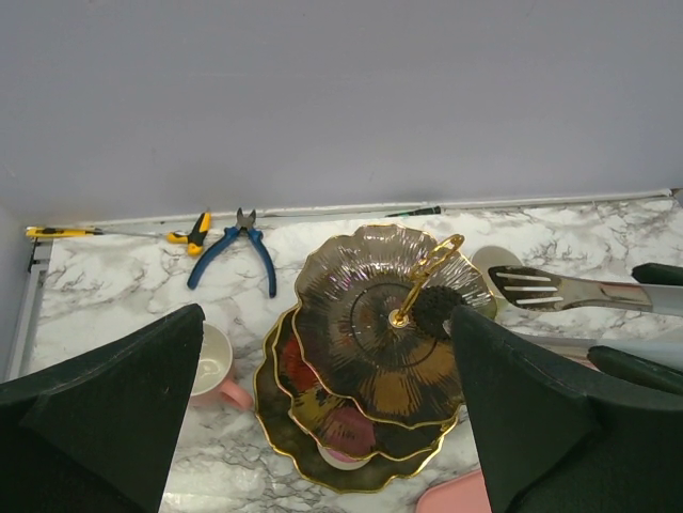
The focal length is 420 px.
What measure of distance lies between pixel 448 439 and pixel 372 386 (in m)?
0.290

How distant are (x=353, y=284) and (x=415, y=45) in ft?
0.986

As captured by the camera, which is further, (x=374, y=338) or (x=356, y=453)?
(x=356, y=453)

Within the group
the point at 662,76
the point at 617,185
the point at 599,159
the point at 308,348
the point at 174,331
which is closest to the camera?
the point at 174,331

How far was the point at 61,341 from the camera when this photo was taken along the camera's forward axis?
1.719ft

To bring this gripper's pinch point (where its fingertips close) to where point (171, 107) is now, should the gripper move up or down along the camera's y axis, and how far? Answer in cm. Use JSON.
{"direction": "up", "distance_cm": 19.9}

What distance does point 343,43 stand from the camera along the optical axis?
454mm

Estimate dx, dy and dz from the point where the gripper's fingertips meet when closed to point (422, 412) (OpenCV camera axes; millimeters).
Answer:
(62, 90, 153)

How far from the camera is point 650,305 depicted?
20.9cm

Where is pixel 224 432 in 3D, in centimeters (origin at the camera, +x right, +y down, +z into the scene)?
(-14.5, 20.5, 50.0)

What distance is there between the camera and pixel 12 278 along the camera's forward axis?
56.2 centimetres

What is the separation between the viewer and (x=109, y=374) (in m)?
0.090

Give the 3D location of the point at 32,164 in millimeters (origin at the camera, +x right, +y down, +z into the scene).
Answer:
(-392, -122, 518)

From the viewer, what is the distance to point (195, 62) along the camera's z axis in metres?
0.445

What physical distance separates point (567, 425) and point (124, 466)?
0.312ft

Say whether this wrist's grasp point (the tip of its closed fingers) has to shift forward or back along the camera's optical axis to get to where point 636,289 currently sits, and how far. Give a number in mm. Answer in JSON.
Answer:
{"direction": "forward", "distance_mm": 63}

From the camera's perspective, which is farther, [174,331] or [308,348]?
[308,348]

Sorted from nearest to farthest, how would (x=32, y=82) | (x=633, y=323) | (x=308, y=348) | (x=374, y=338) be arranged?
(x=308, y=348) < (x=374, y=338) < (x=32, y=82) < (x=633, y=323)

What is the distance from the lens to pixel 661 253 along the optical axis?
2.444 feet

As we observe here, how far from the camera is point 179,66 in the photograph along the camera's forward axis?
0.446 metres

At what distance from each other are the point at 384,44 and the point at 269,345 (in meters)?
0.380

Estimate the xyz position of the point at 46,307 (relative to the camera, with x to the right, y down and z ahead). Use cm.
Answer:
(-39.2, 6.0, 54.3)

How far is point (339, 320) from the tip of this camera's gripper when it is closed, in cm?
18.1

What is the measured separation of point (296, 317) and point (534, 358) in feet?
0.765

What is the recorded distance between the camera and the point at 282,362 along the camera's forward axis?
49.3 centimetres
